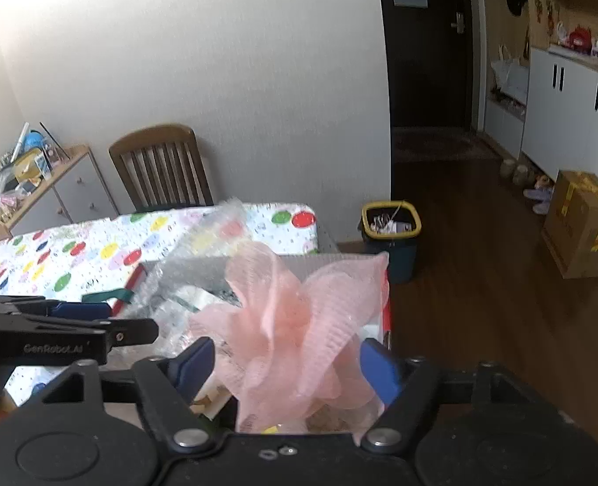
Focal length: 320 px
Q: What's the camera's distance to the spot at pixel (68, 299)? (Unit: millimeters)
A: Somewhere near 478mm.
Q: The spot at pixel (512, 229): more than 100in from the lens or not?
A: No
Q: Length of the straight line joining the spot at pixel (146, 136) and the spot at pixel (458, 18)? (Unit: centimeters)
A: I'd say 253.4cm.
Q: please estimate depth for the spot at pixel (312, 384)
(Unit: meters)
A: It's 0.158m away.
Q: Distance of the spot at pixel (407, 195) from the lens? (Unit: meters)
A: Looks like 1.899m.
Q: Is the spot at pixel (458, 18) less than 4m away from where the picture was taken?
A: Yes
